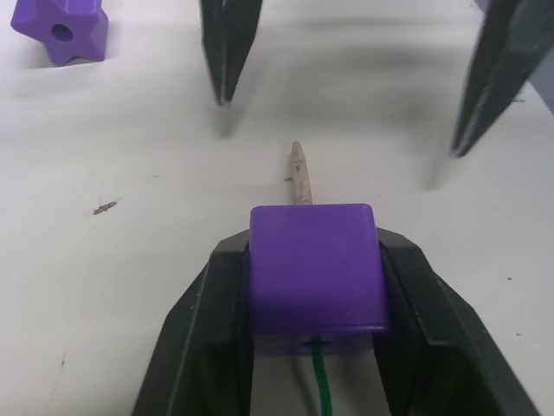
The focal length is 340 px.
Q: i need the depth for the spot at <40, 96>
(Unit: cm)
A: 13.8 cm
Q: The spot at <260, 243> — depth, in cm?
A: 7.5 cm
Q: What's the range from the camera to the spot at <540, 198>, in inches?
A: 4.2 in
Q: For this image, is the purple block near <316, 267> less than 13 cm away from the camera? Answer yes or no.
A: yes
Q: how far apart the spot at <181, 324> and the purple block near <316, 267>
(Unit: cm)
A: 2.9 cm
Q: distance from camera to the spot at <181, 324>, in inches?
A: 2.4 in
